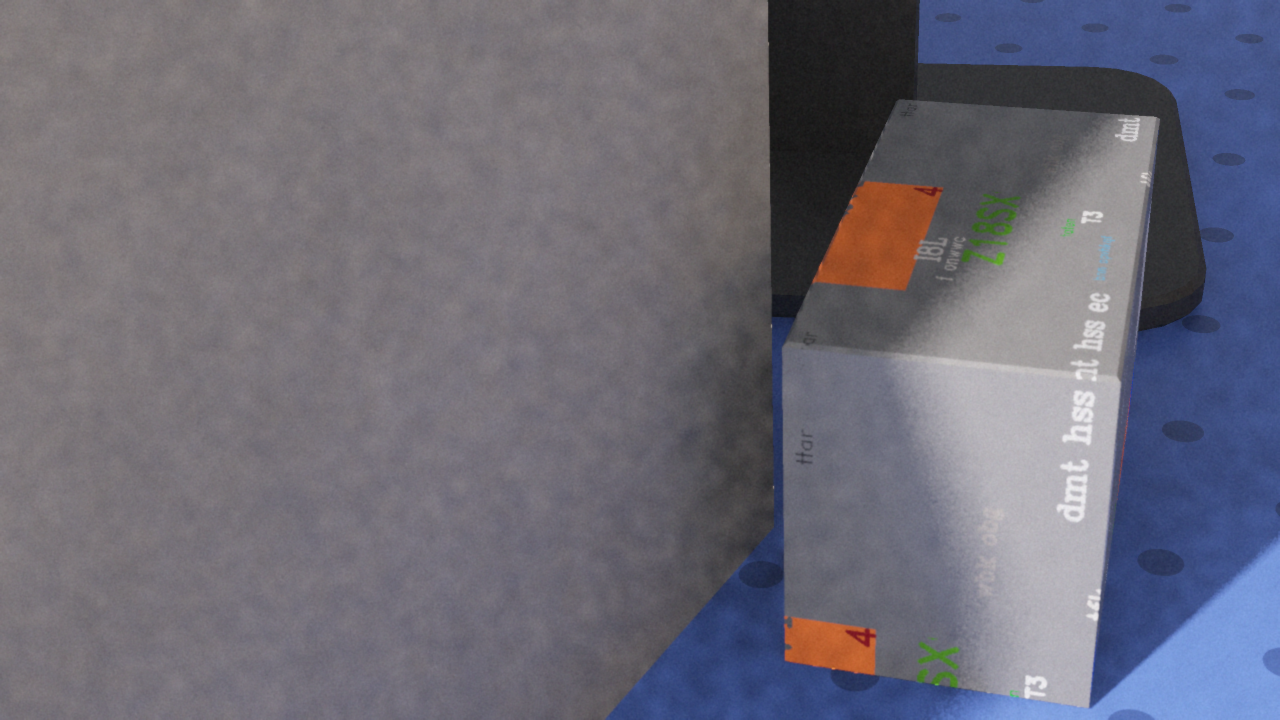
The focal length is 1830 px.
Tell me the distance from the viewpoint to the box at <967, 400>.
A: 100.0 cm
B: 173.8 cm
C: 57.5 cm
D: 33.1 cm
=> D: 33.1 cm
Find the distance between point <1015, 158> and the camera.
A: 40.2 cm
B: 24.2 cm
C: 8.8 cm
D: 14.6 cm
=> A: 40.2 cm
Range to point <888, 343>?
A: 16.6 cm
B: 67.3 cm
C: 33.5 cm
=> C: 33.5 cm
Work out how far point <165, 396> is from the camera's viewpoint.
A: 15.8 cm
B: 23.2 cm
=> B: 23.2 cm
